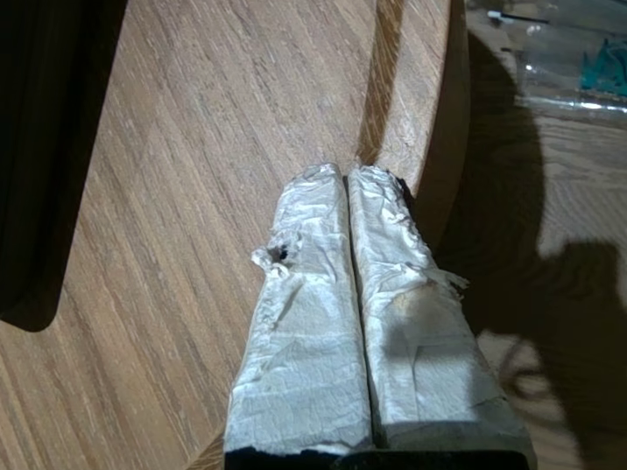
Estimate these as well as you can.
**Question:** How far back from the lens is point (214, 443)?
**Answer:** Roughly 14.4 centimeters from the viewpoint.

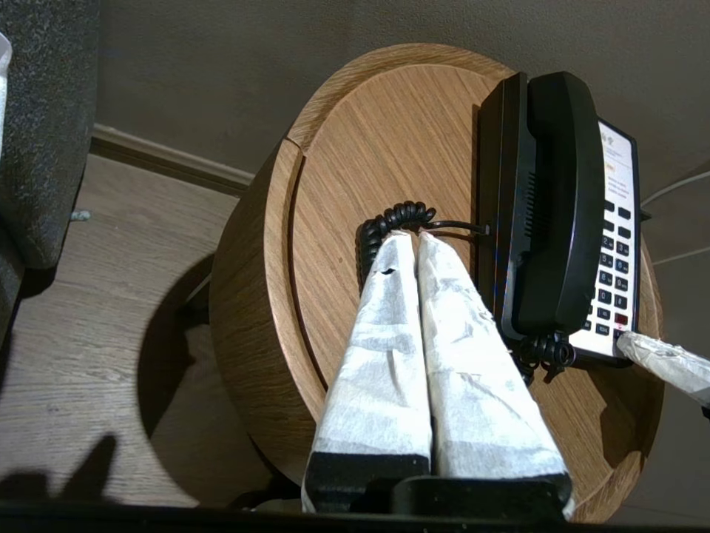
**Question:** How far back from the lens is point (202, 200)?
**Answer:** Roughly 92.9 centimeters from the viewpoint.

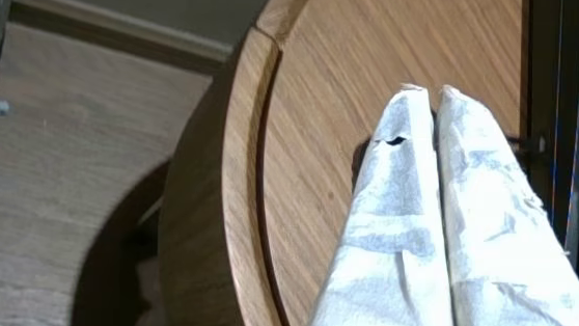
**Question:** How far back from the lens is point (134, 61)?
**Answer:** Roughly 95.4 centimeters from the viewpoint.

